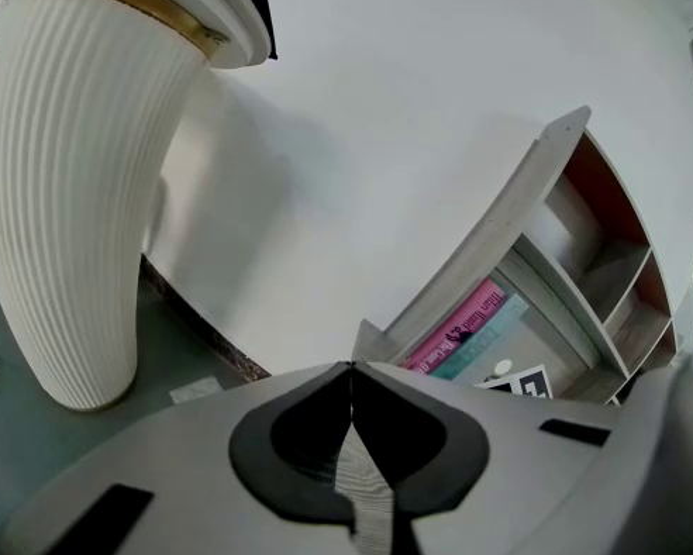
Input: Distance between the surface at x=513, y=321 and the surface at x=262, y=172 please
In inches, please. Number only.
Output: 22.0
Input: Compare the depth of the surface at x=513, y=321 and the surface at x=433, y=361. Which is farther?
Output: surface at x=433, y=361
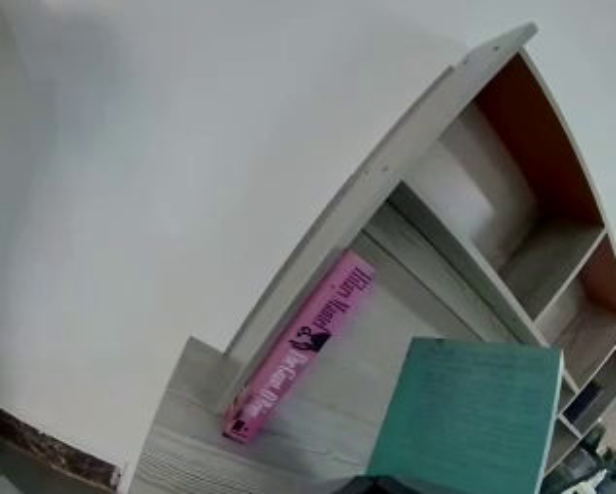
Input: Distance between the surface at x=222, y=162 and the surface at x=100, y=339 please
In inches, please. Number only.
Output: 12.3
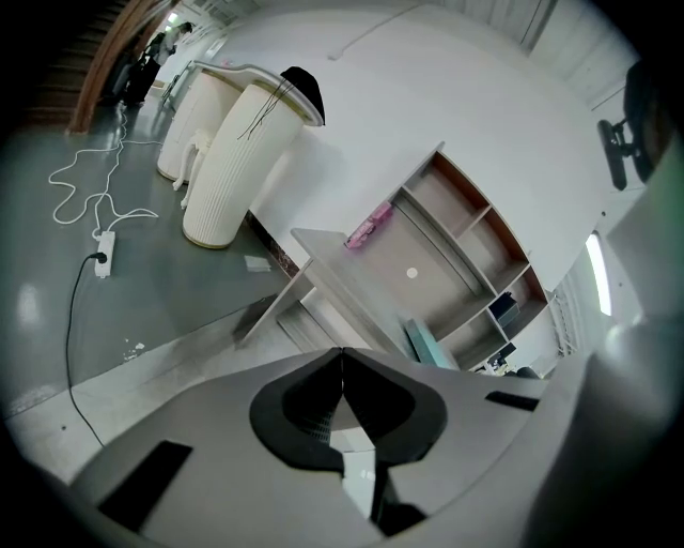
Input: Distance between the surface at x=384, y=263 and the surface at x=412, y=279 please
In inches, please. Number only.
Output: 6.3
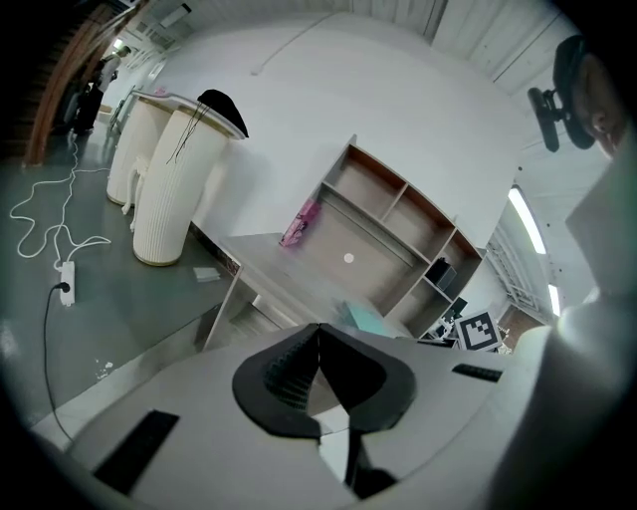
Input: Distance between the surface at x=238, y=199 and the surface at x=349, y=259 please
In inches, please. Number only.
Output: 29.5
